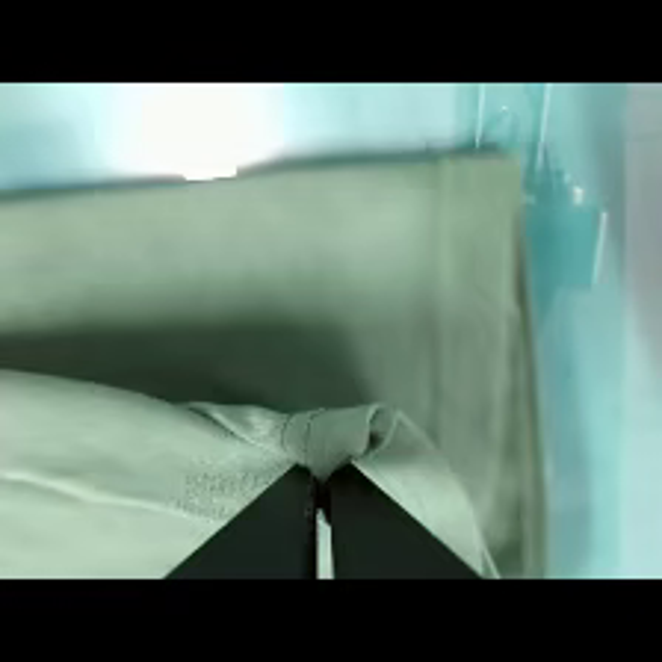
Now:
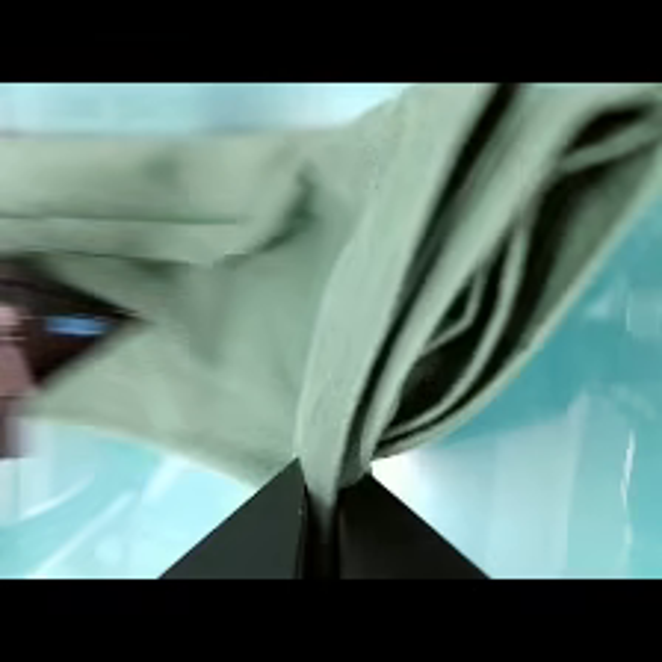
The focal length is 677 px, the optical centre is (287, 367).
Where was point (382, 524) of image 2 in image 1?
on the gripper
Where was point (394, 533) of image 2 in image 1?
on the gripper
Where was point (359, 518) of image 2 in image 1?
on the gripper
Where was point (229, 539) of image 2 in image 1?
on the gripper
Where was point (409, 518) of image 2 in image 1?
on the gripper
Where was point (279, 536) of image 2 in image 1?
on the gripper
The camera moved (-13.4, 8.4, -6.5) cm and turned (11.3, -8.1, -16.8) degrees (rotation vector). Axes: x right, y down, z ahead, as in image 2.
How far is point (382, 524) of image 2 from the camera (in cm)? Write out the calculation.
Same point in image 1: it moves with the camera, so can't triangulate
Estimated depth ~ 12.6 cm
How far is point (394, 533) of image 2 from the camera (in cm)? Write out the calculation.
Same point in image 1: it moves with the camera, so can't triangulate
Estimated depth ~ 12.2 cm
